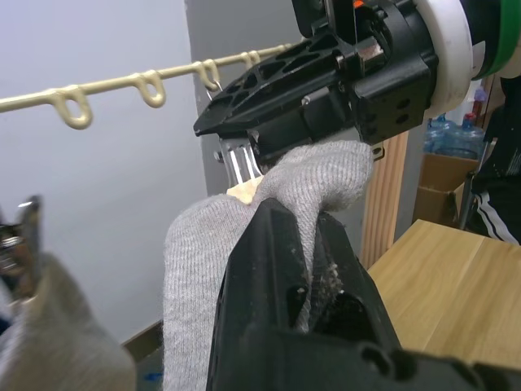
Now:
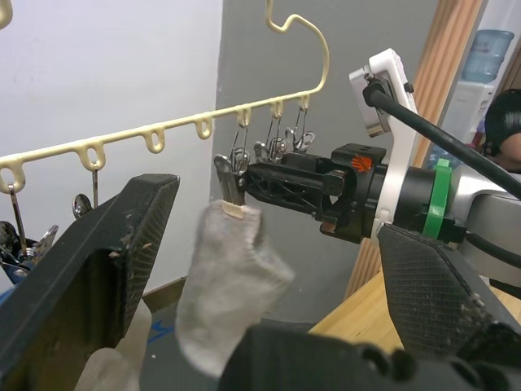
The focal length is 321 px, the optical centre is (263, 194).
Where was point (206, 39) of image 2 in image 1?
[176, 62]
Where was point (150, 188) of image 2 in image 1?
on the gripper
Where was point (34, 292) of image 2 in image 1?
on the gripper
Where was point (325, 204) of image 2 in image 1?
moved
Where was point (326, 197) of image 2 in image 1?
moved
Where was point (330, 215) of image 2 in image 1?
moved
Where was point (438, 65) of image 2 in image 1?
hidden
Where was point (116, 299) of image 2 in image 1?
on the gripper
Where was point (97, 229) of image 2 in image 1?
on the gripper
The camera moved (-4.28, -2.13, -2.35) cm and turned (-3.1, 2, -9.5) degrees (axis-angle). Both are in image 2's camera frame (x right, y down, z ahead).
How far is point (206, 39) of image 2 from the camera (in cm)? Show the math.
Match in image 1: (176, 62)
Lens distortion: small
Corrected for the turn = (176, 62) rotated by (3.1, -2, 9.5) degrees = (187, 26)
Shift in x = 187 - 206 = -19 px
Pixels from centre = 187 - 263 = -76 px
Depth = (focal length * move right - pixels from centre * move ahead) / shift = (321 * (-4.28) - (-76) * (-2.35)) / (-19) = (-1373.88 - 178.6) / (-19) = -1552.48 / (-19) = 81.7 cm
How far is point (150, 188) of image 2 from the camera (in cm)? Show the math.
Match in image 1: it moves with the camera, so can't triangulate
Depth by eye: about 7.8 cm
